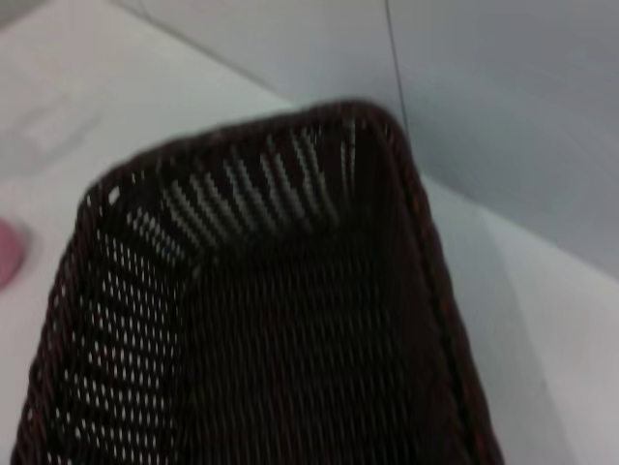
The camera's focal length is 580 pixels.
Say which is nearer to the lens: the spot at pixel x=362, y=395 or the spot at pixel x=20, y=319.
The nearer to the camera, of the spot at pixel x=362, y=395 and the spot at pixel x=20, y=319, is the spot at pixel x=362, y=395.
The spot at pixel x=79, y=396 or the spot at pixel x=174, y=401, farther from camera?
Of the spot at pixel x=79, y=396 and the spot at pixel x=174, y=401, the camera is farther from the spot at pixel x=174, y=401.
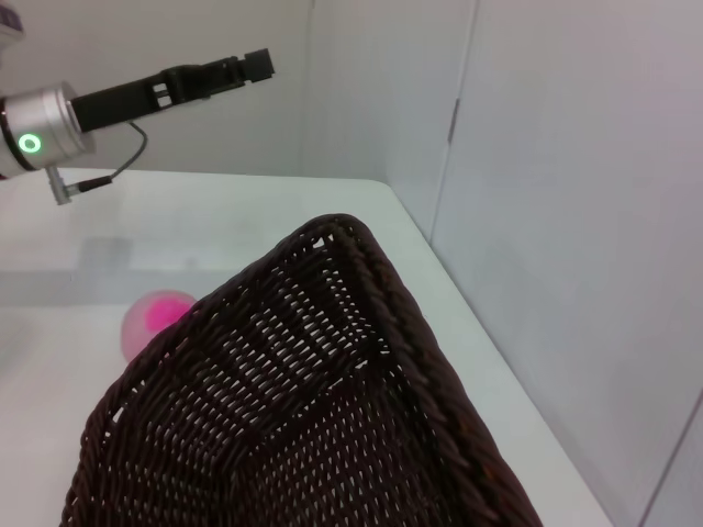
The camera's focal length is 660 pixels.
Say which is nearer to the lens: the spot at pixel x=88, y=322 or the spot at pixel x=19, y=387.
The nearer to the camera, of the spot at pixel x=88, y=322 and the spot at pixel x=19, y=387, is the spot at pixel x=19, y=387.
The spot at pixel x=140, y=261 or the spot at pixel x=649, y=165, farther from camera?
Of the spot at pixel x=140, y=261 and the spot at pixel x=649, y=165, the camera is farther from the spot at pixel x=140, y=261.
